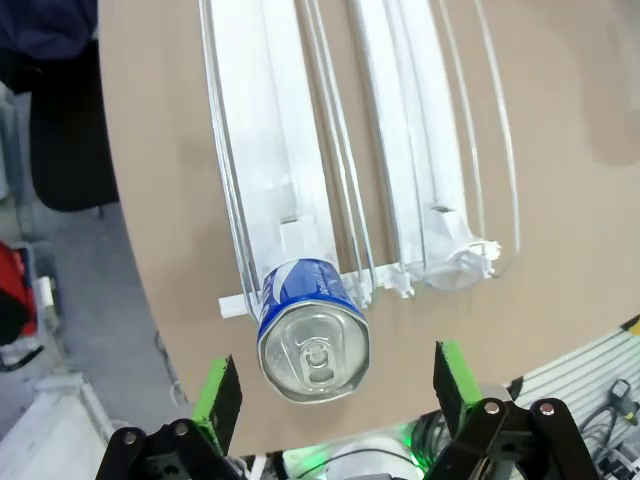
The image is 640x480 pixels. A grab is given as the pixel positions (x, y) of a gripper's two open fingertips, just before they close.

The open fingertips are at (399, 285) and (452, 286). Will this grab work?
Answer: No

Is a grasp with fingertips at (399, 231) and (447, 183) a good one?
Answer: No

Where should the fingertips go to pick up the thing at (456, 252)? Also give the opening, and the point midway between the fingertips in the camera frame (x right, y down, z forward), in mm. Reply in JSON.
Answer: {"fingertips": [[407, 277], [492, 229]], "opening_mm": 78, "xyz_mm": [93, -5, 258]}

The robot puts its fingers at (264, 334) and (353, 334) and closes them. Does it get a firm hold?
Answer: No

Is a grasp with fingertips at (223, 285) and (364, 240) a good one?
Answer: No

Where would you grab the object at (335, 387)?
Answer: [[239, 341], [377, 309]]

